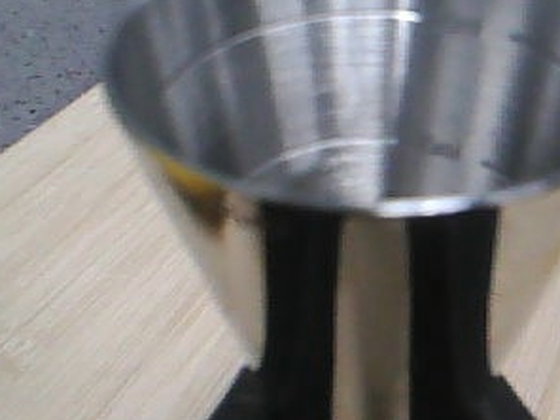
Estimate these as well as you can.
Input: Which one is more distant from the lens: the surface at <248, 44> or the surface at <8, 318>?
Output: the surface at <8, 318>
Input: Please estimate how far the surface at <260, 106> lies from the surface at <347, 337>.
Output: 32 mm
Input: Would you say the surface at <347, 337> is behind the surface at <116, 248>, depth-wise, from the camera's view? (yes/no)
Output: no
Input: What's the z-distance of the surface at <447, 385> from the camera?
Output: 85 mm
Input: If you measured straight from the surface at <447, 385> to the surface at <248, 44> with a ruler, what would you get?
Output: 40 mm
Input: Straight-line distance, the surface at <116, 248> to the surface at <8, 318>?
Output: 31 mm
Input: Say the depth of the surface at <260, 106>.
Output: 100 mm
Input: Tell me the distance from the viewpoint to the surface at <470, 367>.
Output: 84 mm
